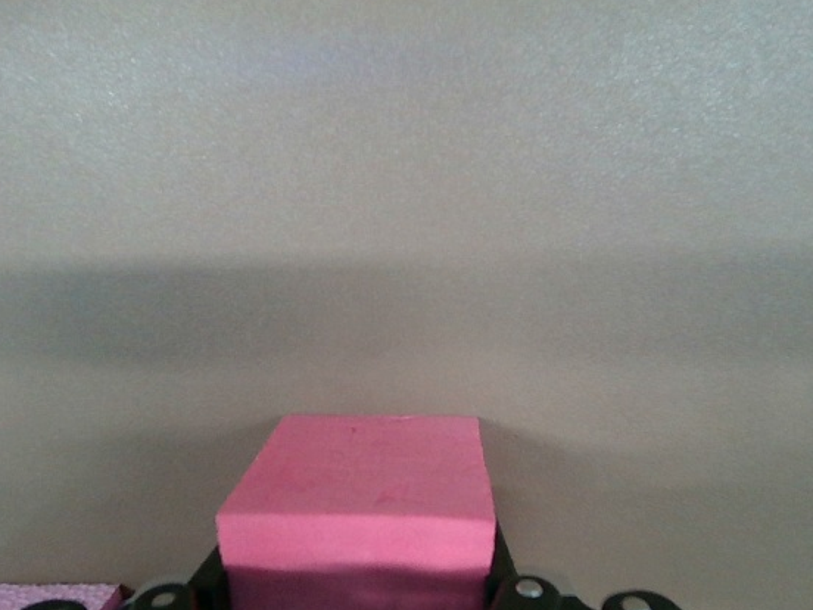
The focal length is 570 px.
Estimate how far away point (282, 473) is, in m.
0.136
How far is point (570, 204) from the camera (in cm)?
15.5
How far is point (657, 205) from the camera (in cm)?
15.3
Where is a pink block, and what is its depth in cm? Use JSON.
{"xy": [357, 528], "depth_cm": 11.8}
